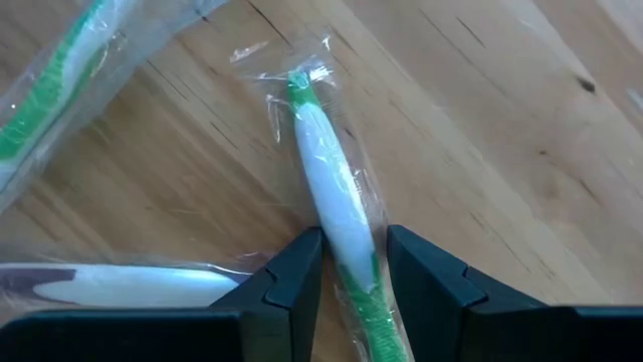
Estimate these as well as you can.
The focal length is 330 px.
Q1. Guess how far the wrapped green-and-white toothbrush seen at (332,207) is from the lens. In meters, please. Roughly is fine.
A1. 0.10 meters

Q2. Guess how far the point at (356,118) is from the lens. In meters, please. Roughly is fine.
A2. 0.10 meters

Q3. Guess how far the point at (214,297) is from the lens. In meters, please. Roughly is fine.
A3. 0.10 meters

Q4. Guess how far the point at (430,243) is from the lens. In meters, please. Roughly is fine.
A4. 0.09 meters

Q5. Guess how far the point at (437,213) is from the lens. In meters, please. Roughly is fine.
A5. 0.11 meters

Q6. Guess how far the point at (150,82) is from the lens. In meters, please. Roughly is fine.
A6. 0.10 meters

